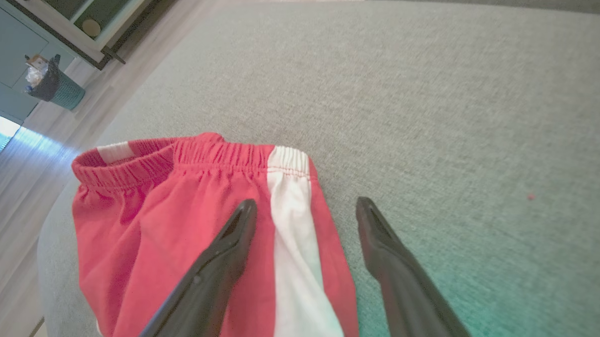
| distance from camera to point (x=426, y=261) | 10.4 cm |
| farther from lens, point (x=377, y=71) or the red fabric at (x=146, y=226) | point (x=377, y=71) |
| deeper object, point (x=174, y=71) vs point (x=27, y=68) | point (x=27, y=68) |
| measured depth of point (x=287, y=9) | 30.0 cm |
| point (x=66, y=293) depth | 22.3 cm |
